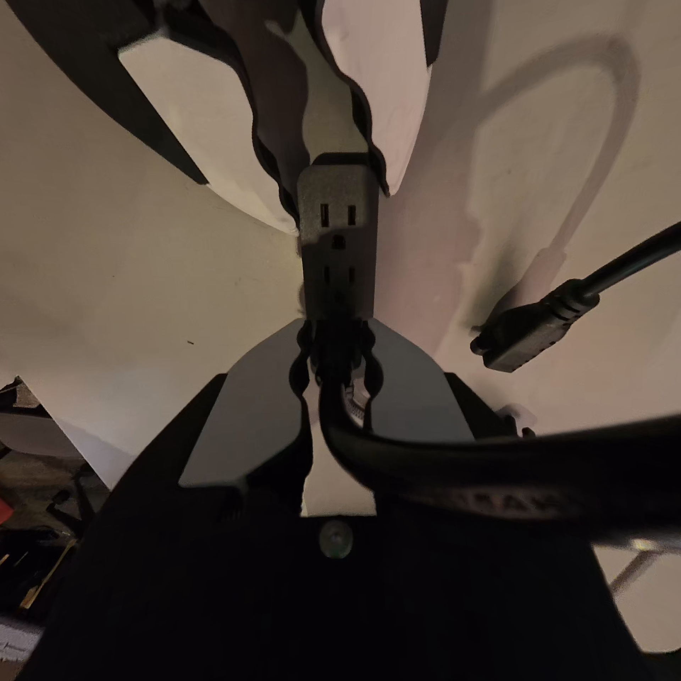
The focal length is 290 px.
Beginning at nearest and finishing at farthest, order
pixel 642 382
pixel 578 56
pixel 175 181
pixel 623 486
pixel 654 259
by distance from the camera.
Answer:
1. pixel 623 486
2. pixel 654 259
3. pixel 578 56
4. pixel 175 181
5. pixel 642 382

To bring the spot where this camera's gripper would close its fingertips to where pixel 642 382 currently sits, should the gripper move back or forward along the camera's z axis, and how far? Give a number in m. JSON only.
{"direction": "forward", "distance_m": 0.057}

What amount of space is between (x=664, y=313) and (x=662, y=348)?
0.028m

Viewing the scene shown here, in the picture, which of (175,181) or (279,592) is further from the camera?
(175,181)

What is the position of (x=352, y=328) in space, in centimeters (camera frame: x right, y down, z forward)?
(0.6, -0.6, 13.3)

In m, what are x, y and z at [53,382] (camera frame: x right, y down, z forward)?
(-0.238, 0.035, 0.237)

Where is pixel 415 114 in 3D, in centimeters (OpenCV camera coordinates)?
(2.7, -8.1, 10.3)

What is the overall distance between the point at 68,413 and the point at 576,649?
1.154 ft

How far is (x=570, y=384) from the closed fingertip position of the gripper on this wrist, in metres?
0.184

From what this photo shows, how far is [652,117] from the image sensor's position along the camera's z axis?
0.130 m

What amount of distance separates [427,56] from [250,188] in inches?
2.86

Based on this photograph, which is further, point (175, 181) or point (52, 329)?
point (52, 329)

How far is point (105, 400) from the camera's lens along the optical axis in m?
0.245

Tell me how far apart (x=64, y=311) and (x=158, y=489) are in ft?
0.710

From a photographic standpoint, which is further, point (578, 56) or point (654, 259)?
point (578, 56)

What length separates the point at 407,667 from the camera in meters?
0.038

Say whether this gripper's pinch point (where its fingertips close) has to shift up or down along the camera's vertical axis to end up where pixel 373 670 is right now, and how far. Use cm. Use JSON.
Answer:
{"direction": "down", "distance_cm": 4.9}

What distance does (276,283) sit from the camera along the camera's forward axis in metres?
0.182

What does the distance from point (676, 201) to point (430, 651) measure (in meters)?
0.223

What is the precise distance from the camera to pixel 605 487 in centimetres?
3.3

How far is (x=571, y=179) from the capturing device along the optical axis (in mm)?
144

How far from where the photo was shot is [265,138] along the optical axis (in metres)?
0.144

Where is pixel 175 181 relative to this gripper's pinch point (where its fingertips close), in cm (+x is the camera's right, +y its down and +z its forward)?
(-8.9, -8.0, 1.0)

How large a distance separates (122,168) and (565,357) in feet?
0.968

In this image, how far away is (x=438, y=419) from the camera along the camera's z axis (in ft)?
0.259

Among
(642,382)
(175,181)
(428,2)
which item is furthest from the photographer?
(642,382)

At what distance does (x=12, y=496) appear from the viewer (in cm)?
163.1
